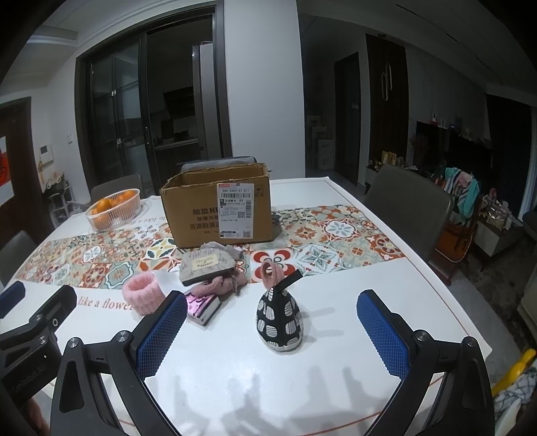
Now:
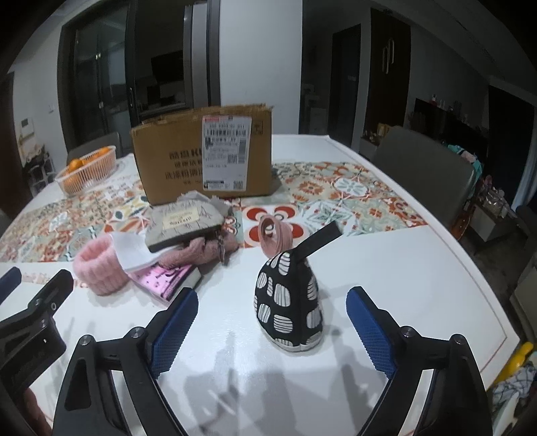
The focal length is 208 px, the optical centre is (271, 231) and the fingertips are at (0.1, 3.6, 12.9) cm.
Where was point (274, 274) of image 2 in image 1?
[266, 300]
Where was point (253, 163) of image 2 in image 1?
[257, 217]
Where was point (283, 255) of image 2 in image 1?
[271, 288]
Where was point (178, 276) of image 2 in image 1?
[205, 302]
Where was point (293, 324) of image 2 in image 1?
[277, 330]
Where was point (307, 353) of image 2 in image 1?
[290, 352]
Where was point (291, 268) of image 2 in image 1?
[274, 296]
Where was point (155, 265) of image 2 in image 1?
[188, 295]
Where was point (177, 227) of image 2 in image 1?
[203, 268]
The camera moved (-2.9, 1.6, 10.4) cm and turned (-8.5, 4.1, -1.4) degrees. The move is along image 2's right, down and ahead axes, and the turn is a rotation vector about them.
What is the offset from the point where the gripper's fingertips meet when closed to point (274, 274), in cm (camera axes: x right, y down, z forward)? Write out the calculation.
In image 1: (266, 300)
Lens distortion: small
With the camera's turn undone = (266, 300) rotated by (8.5, -4.1, 1.4) degrees = (250, 267)
Disparity in x = 250 - 274 = -24 px
Pixels from centre = 250 - 271 = -21 px
Depth = (focal length · move right - pixels from centre · move ahead) / disparity = (208 · (-2.9) - (-21) · 10.4) / (-24) = (-603.2 - (-218.4)) / (-24) = -384.8 / (-24) = 16.0 cm
Right of the camera = (x - centre x) · depth / focal length = (274 - 271) · 16.0 / 208 = 0.2 cm
Down from the camera = (y - centre y) · depth / focal length = (274 - 231) · 16.0 / 208 = 3.3 cm
Offset = (right, down, depth) - fingertips = (0.2, 3.3, 16.0) - (0.1, 3.6, 12.9) = (0.1, -0.3, 3.1) cm
Between the fingers? no
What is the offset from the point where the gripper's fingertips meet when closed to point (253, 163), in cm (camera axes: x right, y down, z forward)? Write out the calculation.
In image 1: (257, 217)
Lens distortion: too large to triangulate
Depth ≈ 32.2 cm
Right of the camera ≈ -2.9 cm
Down from the camera ≈ -11.0 cm
Offset = (right, down, depth) - fingertips = (-2.9, -11.0, 32.2) - (0.1, 3.6, 12.9) = (-3.0, -14.6, 19.3) cm
Between the fingers? no
